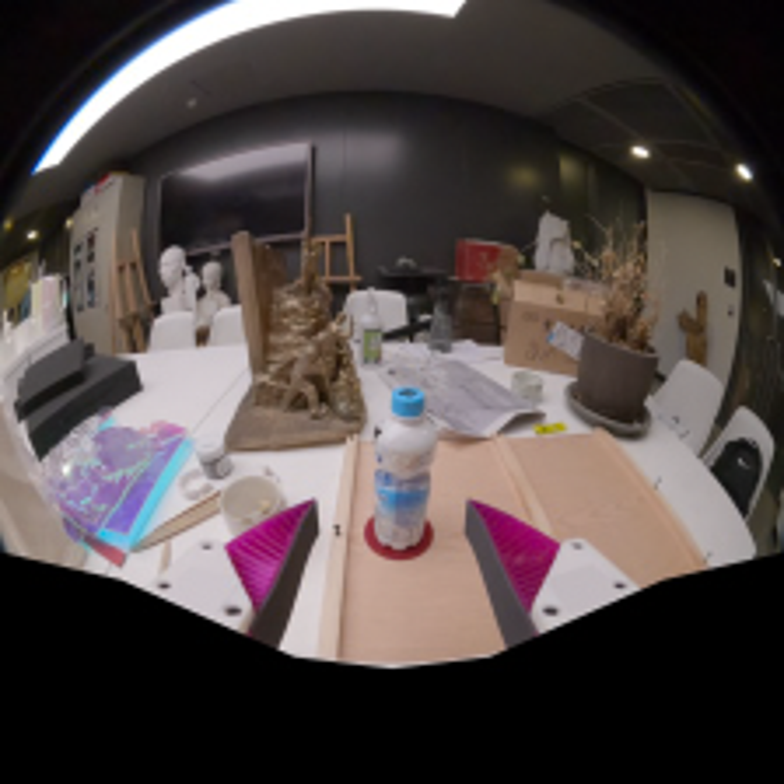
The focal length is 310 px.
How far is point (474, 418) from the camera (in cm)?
61.3
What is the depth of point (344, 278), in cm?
250.3
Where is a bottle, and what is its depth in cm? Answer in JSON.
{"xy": [407, 442], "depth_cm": 27.2}
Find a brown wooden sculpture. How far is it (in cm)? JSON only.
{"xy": [306, 390], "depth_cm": 54.9}
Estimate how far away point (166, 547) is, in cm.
28.5
